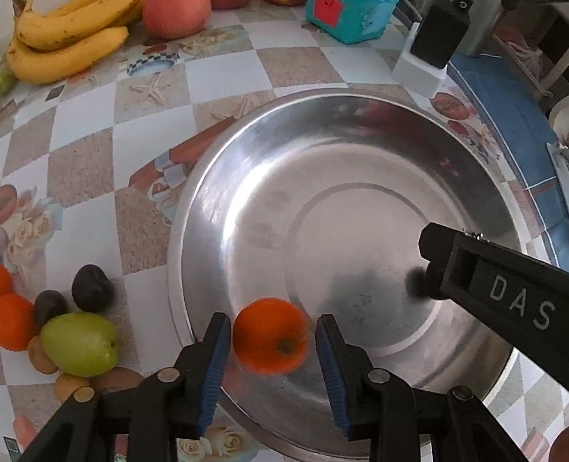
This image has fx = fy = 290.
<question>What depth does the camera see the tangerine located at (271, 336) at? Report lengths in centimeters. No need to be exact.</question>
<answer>roughly 10 cm</answer>
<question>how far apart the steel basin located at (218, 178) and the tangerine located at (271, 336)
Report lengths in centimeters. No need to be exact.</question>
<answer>roughly 10 cm</answer>
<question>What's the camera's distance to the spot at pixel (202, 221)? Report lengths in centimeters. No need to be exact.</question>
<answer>roughly 15 cm</answer>
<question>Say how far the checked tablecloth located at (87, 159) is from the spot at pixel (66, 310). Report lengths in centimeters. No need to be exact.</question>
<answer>roughly 12 cm</answer>
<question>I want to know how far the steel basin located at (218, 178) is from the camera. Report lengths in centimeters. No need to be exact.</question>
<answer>roughly 16 cm</answer>
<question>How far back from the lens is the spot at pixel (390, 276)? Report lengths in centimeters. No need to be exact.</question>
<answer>roughly 18 cm</answer>
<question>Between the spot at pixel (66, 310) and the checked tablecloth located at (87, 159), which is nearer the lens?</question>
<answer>the spot at pixel (66, 310)</answer>
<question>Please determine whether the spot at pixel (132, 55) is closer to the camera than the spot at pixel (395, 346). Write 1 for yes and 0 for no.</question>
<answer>0</answer>
